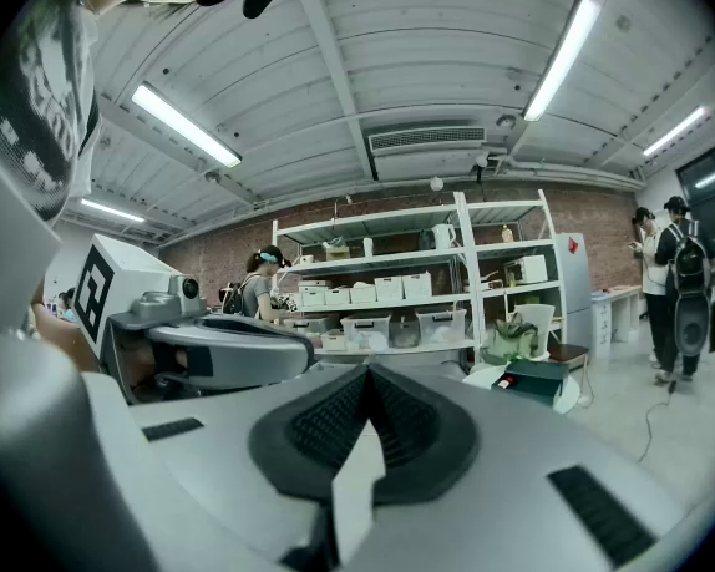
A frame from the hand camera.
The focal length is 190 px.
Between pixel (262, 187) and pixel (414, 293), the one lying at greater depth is pixel (262, 187).
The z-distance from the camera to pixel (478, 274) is 146 centimetres.
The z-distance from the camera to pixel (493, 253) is 182 centimetres.
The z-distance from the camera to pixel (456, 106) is 107 centimetres.
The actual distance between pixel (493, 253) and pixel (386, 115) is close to 191 centimetres.
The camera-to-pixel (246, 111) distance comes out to 118 centimetres.
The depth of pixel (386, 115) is 144 centimetres.
